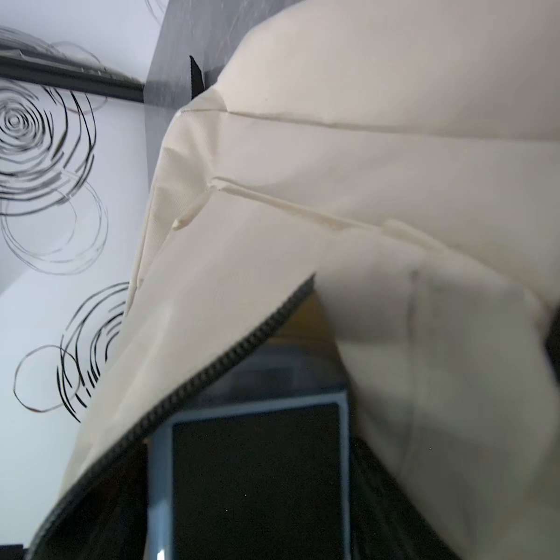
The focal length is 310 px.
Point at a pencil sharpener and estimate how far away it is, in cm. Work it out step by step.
Position in the image: (160, 460)
Endpoints: (148, 452), (349, 452)
Size in pixels = 349 - 148 = 201 px
True size ≈ 4.5 cm
Distance from the camera = focal length × true size / size in pixels = 310 × 4.5 / 201 = 6.9 cm
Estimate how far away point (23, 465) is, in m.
0.61
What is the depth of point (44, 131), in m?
0.63
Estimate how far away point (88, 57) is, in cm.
63.0
